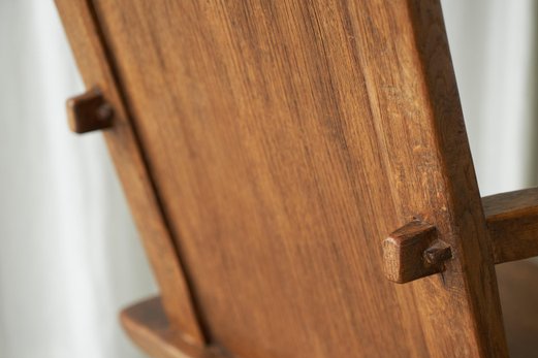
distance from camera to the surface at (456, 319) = 92.7 centimeters
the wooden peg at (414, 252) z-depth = 89.1 centimeters
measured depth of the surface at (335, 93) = 93.7 centimeters
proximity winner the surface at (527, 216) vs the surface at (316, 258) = the surface at (527, 216)
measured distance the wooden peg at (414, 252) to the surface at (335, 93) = 13.0 centimeters
